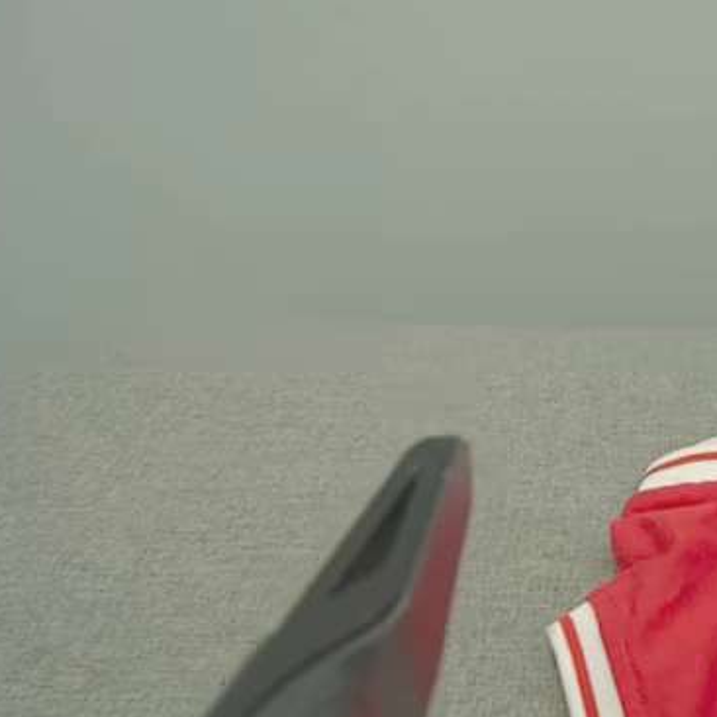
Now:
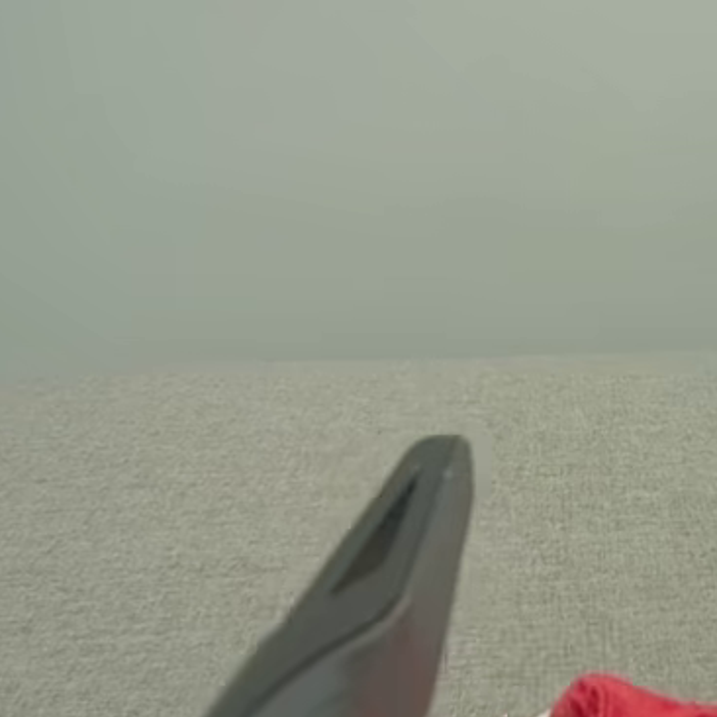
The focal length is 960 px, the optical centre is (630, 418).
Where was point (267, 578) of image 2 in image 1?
hidden
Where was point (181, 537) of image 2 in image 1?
[320, 475]
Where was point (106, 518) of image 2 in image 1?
[254, 455]
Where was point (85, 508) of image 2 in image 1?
[235, 446]
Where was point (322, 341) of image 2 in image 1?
[409, 305]
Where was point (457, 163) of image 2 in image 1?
[544, 142]
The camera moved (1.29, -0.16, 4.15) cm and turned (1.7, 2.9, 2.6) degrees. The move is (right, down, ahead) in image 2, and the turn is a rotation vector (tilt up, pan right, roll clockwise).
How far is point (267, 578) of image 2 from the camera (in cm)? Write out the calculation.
Match in image 1: hidden, so can't triangulate
Depth by eye ≈ 28.5 cm
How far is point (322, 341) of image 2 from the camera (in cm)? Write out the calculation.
Match in image 1: (409, 305)
Lens distortion: small
With the camera's turn undone = (409, 305) rotated by (-1.7, -2.9, -2.6) degrees = (354, 344)
Shift in x = 354 - 322 = 32 px
Pixels from centre = 354 - 630 = -276 px
Depth = (focal length * move right - pixels from centre * move ahead) / shift = (960 * 1.29 - (-276) * 4.15) / 32 = (1238.4 - (-1145.4)) / 32 = 2383.8 / 32 = 74.5 cm
